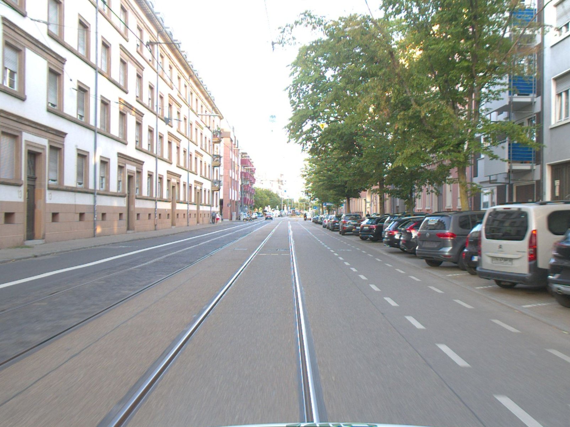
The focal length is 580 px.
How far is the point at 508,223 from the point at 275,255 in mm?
9812

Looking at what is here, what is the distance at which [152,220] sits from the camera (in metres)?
44.2

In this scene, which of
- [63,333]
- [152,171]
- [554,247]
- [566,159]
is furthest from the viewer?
[152,171]

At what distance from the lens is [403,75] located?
1937cm

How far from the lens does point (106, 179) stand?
3354 cm

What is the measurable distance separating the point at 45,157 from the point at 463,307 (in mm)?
20385

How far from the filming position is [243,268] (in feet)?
51.3

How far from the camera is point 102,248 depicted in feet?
77.5

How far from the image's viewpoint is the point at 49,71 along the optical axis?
82.8 ft

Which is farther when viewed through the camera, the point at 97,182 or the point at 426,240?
the point at 97,182

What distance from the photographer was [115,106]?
113ft

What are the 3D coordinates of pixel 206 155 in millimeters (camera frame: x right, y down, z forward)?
(-9849, -6985, 72538)

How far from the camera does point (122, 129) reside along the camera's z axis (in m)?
36.8

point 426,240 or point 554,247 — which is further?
point 426,240

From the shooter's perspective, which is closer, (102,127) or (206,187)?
(102,127)

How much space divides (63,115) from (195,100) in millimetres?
37977

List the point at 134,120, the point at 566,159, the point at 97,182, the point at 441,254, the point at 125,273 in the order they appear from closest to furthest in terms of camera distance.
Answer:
1. the point at 125,273
2. the point at 441,254
3. the point at 566,159
4. the point at 97,182
5. the point at 134,120

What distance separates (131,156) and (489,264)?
30181 millimetres

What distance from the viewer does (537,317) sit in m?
8.91

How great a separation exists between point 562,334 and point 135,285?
7.88 metres

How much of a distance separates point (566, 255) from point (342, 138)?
27003 mm

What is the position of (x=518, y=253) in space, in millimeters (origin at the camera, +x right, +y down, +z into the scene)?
(4612, 751, 11240)

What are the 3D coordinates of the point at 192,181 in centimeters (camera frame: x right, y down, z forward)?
(-999, -329, 6230)
